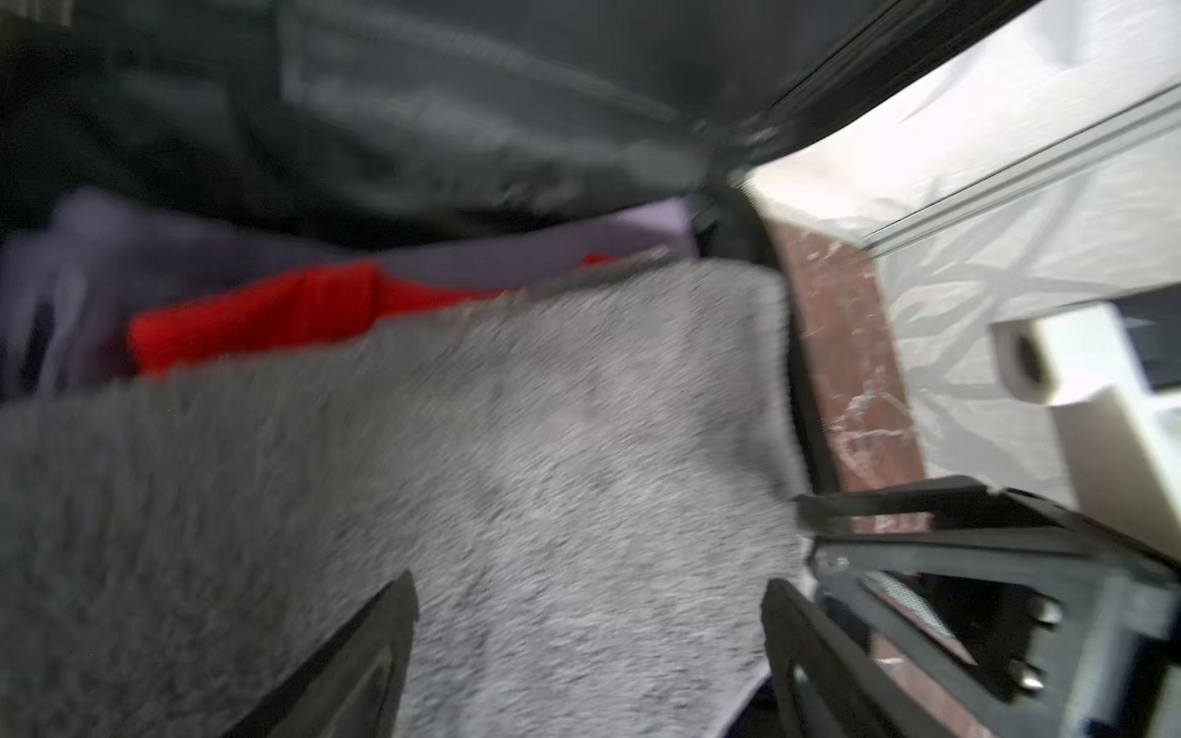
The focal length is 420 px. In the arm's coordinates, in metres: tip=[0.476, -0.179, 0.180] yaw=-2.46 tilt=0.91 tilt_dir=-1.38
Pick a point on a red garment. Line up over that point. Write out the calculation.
Red garment: pixel (322, 303)
Going straight down, the gripper lands at: (488, 571)
Error right in the picture: about -0.065 m
Error up in the picture: about 0.091 m
Picture right, in the arm's axes = (cos(yaw), sin(yaw)) = (cos(-2.46), sin(-2.46)) = (-0.777, -0.630)
Picture up, in the arm's axes = (-sin(yaw), cos(yaw)) = (0.630, -0.777)
Move = error right * picture right + error up * picture up = -0.065 * (-0.777, -0.630) + 0.091 * (0.630, -0.777) = (0.108, -0.030) m
New position = tip + move = (0.476, -0.179) + (0.108, -0.030) = (0.584, -0.209) m
Distance to move = sqrt(0.108^2 + (-0.030)^2) = 0.112 m
Lined up before the move (within 0.02 m)? 0.112 >= 0.02, so no
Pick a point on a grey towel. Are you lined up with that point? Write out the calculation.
Grey towel: pixel (543, 449)
Going straight down, the gripper lands at: (488, 571)
Error right in the picture: about 0.021 m
Error up in the picture: about 0.042 m
Picture right, in the arm's axes = (cos(yaw), sin(yaw)) = (cos(-2.46), sin(-2.46)) = (-0.777, -0.630)
Picture up, in the arm's axes = (-sin(yaw), cos(yaw)) = (0.630, -0.777)
Move = error right * picture right + error up * picture up = 0.021 * (-0.777, -0.630) + 0.042 * (0.630, -0.777) = (0.010, -0.046) m
New position = tip + move = (0.476, -0.179) + (0.010, -0.046) = (0.486, -0.225) m
Distance to move = sqrt(0.010^2 + (-0.046)^2) = 0.047 m
Lined up (within 0.02 m)? 0.047 >= 0.02, so no
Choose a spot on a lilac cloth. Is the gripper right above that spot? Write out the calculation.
Lilac cloth: pixel (117, 259)
Going straight down, the gripper lands at: (488, 571)
Error right in the picture: about -0.117 m
Error up in the picture: about 0.089 m
Picture right, in the arm's axes = (cos(yaw), sin(yaw)) = (cos(-2.46), sin(-2.46)) = (-0.777, -0.630)
Picture up, in the arm's axes = (-sin(yaw), cos(yaw)) = (0.630, -0.777)
Move = error right * picture right + error up * picture up = -0.117 * (-0.777, -0.630) + 0.089 * (0.630, -0.777) = (0.147, 0.005) m
New position = tip + move = (0.476, -0.179) + (0.147, 0.005) = (0.623, -0.174) m
Distance to move = sqrt(0.147^2 + 0.005^2) = 0.147 m
Lined up (within 0.02 m)? 0.147 >= 0.02, so no
